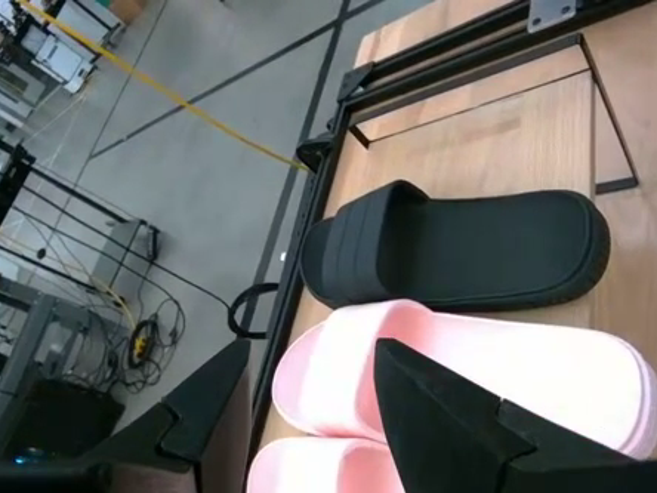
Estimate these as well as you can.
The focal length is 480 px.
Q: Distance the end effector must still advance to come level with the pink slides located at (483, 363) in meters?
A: 0.152 m.
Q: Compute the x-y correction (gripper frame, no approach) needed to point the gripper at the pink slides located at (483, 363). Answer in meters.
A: 0.120 m right, 0.093 m down.
